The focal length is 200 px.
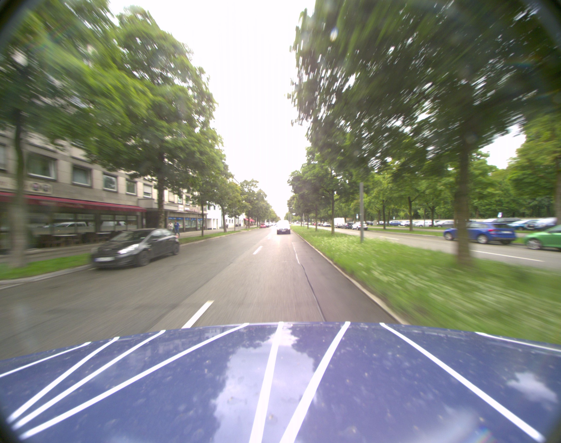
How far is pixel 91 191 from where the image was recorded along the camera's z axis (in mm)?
14714

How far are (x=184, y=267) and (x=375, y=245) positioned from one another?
29.7 feet

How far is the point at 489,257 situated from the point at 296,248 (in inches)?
362

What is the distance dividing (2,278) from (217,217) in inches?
1554

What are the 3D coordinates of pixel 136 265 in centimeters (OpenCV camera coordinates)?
(-531, 151, 718)

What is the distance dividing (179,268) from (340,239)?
9.99 m

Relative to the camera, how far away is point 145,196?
20839 millimetres

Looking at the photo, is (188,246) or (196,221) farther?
(196,221)

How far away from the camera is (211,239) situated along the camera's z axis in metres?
20.1

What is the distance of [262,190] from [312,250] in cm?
3933

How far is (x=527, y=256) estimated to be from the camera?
30.8 feet

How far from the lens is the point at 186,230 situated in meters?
29.6

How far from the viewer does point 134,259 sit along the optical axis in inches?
282

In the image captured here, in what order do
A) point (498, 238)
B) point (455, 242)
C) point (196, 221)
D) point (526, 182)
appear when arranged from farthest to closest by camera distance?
point (196, 221)
point (526, 182)
point (498, 238)
point (455, 242)

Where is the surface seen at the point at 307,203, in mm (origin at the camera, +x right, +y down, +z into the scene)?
(2496, -1981, 19008)

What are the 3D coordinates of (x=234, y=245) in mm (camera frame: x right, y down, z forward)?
(-3535, 1654, 14891)

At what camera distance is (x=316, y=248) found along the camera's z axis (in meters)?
10.5

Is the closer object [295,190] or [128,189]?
[295,190]

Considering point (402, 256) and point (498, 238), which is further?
point (498, 238)

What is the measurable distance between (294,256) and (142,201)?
1795 cm

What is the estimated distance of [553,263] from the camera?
7.80 m

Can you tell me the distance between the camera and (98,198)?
1533cm

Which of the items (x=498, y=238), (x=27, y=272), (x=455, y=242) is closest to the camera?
(x=455, y=242)
